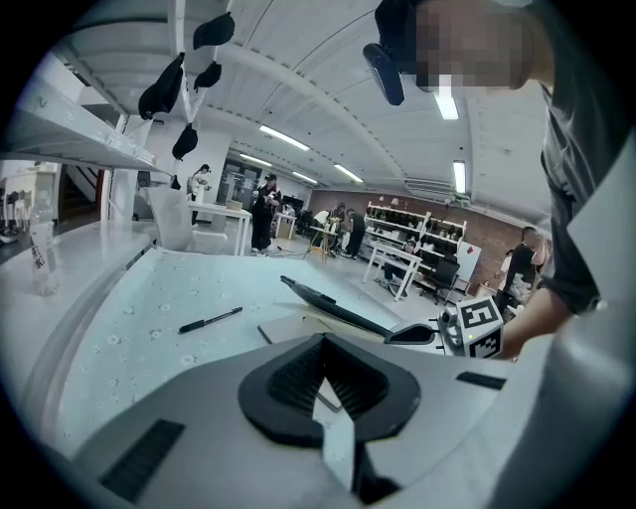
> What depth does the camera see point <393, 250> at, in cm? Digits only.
240.4
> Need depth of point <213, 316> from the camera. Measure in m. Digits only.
0.260
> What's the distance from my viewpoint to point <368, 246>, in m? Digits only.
4.939
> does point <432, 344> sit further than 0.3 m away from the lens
No.
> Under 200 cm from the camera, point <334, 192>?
No.
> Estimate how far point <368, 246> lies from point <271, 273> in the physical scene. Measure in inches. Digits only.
188.5
